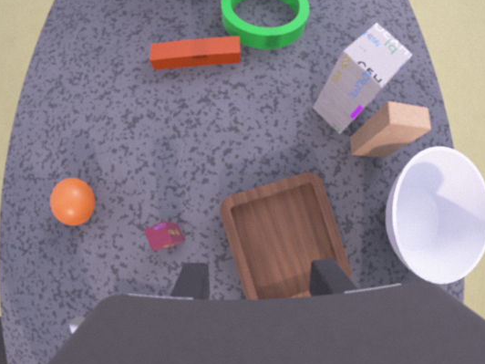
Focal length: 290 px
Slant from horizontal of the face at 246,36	89 degrees
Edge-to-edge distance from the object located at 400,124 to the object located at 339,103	0.9 cm
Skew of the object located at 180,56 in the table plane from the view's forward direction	84 degrees
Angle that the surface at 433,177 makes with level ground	61 degrees
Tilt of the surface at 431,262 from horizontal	63 degrees
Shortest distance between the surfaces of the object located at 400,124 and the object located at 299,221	4.6 cm
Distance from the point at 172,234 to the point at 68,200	9.6 cm
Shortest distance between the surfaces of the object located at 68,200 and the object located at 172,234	6.3 cm
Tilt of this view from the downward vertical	10 degrees
